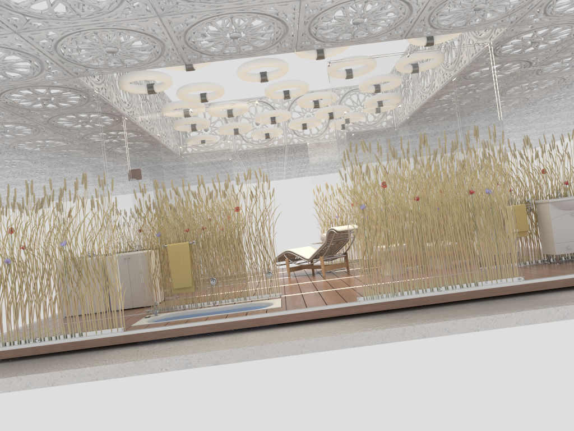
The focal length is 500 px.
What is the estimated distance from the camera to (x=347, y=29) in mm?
5079

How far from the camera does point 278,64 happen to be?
6516mm

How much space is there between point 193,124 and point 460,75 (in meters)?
3.35

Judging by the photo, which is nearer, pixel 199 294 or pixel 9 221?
pixel 9 221

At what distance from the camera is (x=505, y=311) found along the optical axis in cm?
471

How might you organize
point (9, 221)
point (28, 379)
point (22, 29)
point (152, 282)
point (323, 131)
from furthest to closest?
point (323, 131) > point (152, 282) > point (9, 221) > point (28, 379) > point (22, 29)

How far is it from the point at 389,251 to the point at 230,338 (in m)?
1.90

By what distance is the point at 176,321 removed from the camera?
5548 millimetres

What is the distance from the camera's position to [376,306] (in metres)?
5.30

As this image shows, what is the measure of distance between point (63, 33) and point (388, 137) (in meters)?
3.30

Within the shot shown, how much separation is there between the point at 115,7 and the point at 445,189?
11.9 feet

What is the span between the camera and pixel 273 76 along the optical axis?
23.0 ft

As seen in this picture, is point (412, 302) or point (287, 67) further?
point (287, 67)

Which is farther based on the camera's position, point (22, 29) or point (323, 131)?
point (323, 131)

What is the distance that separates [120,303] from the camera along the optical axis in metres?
5.31

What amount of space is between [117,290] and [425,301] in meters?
3.27

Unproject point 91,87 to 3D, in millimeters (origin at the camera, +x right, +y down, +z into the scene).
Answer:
(-2333, -1525, 5920)

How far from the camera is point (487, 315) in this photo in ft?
15.2

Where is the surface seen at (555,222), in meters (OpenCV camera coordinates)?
(3.40, 0.09, 6.29)

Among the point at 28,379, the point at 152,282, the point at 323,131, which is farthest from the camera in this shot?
the point at 323,131

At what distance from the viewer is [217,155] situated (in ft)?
21.5

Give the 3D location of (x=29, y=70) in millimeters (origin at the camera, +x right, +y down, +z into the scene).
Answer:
(-2648, -1484, 5111)

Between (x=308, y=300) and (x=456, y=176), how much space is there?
2.18 m
